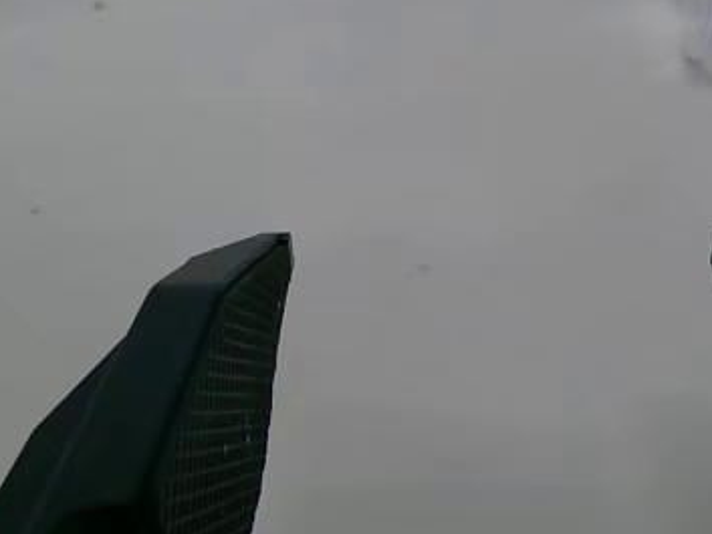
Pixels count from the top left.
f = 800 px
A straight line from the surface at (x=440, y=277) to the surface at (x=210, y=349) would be 10.1 cm long.
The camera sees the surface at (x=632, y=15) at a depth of 25.4 cm.
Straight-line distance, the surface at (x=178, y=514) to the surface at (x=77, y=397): 1.3 cm.
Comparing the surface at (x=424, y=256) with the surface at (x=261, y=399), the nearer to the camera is the surface at (x=261, y=399).
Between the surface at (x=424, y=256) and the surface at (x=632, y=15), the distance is 13.6 cm.
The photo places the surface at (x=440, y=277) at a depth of 16.9 cm.
